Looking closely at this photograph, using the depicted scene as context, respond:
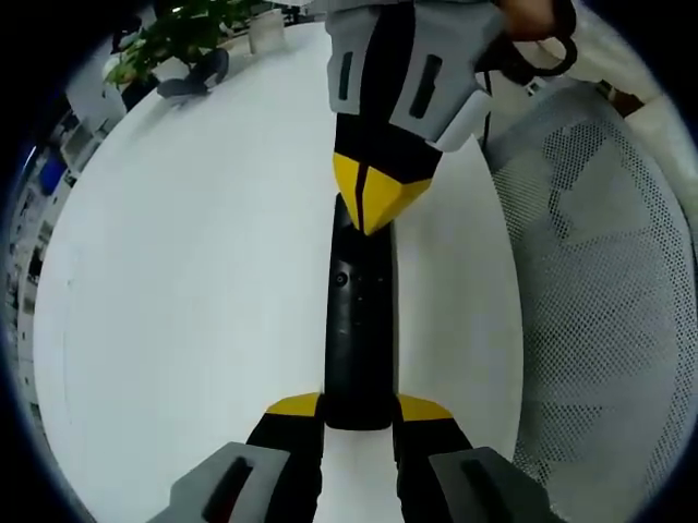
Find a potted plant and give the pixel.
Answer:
(175, 38)

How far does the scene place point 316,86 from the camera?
239 millimetres

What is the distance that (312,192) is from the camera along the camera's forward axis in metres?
0.171

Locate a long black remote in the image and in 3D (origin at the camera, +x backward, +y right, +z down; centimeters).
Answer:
[358,327], at (-12.5, -0.1, 2.6)

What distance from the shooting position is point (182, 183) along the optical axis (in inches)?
6.98

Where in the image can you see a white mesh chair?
[612,295]

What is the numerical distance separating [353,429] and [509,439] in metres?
0.119

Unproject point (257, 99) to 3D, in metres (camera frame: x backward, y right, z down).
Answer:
(-0.231, -0.147, -0.258)

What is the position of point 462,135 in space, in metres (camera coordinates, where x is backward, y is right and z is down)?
(-0.066, 0.038, -0.053)

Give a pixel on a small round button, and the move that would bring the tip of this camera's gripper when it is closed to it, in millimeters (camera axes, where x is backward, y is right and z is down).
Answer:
[341, 280], offset (-9, -8, -50)

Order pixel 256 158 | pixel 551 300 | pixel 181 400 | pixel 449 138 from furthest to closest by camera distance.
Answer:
pixel 256 158, pixel 551 300, pixel 181 400, pixel 449 138

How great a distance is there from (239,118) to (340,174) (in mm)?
234

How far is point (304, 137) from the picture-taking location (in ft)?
0.639

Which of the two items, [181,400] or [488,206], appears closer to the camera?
[181,400]

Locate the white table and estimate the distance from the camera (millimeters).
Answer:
(197, 283), 144 millimeters

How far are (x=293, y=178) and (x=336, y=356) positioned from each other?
0.478 ft

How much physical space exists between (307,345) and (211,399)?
0.083 metres

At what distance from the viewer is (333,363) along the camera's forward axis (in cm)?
12.0

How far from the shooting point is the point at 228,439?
0.361 feet

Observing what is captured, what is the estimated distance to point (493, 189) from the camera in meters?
0.180

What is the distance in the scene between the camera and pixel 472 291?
0.485 feet

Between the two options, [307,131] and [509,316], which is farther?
[307,131]
